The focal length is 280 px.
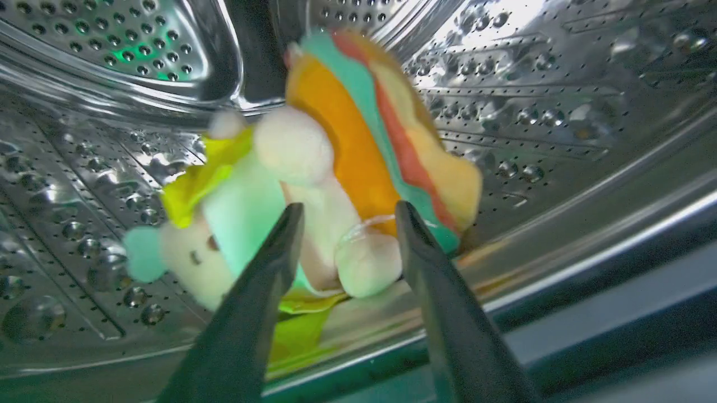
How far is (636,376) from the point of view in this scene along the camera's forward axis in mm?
71

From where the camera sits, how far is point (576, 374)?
78 mm

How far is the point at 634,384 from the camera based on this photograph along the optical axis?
2.76 inches

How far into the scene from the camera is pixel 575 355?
8.0 cm

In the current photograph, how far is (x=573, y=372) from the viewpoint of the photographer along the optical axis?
0.256 feet

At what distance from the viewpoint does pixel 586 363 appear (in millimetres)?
78

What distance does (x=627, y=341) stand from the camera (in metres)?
0.075

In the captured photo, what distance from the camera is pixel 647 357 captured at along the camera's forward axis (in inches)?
2.81
